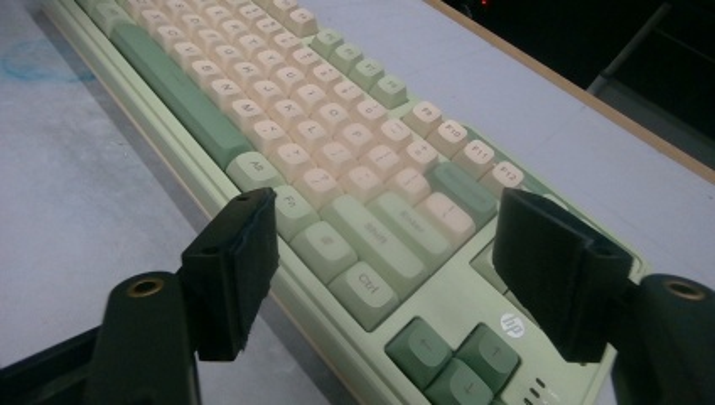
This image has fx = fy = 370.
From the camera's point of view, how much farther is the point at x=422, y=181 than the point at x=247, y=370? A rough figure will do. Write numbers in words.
Four centimetres
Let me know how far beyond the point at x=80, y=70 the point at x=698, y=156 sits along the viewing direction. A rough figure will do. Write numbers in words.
One hundred ten centimetres
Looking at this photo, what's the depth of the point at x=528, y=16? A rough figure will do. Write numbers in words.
One hundred fifty-six centimetres
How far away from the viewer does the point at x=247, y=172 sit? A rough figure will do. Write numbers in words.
Sixteen centimetres
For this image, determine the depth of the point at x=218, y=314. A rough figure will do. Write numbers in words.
Seven centimetres
